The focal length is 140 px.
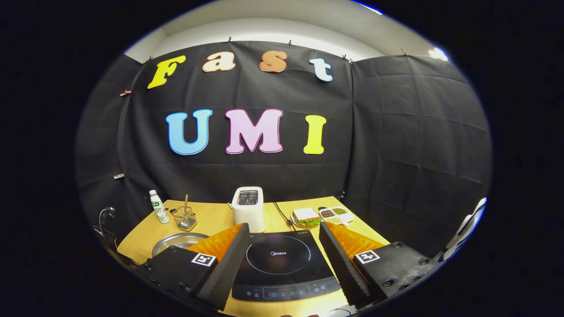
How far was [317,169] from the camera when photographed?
39.71 inches

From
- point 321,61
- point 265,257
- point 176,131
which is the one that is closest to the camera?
point 265,257

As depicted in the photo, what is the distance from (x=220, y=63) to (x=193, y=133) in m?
0.57

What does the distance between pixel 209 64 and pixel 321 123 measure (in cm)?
93.7

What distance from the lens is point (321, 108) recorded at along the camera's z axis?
92.3 cm

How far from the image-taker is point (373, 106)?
0.84 m

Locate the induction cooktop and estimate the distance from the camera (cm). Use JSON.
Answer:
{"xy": [282, 269], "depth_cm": 29.5}

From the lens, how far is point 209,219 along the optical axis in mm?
617

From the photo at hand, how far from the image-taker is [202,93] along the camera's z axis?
0.69 metres

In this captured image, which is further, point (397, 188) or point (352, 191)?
point (352, 191)

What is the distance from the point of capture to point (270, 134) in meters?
0.86

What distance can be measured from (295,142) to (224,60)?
832 millimetres

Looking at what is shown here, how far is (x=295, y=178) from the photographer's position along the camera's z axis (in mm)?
976

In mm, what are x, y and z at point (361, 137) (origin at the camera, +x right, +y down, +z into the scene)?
(617, -222, 981)

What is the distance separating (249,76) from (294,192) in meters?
0.95

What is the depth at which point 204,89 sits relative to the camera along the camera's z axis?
683mm

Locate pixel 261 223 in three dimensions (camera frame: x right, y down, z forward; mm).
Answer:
(-86, 286, 538)

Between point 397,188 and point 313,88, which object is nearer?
point 397,188
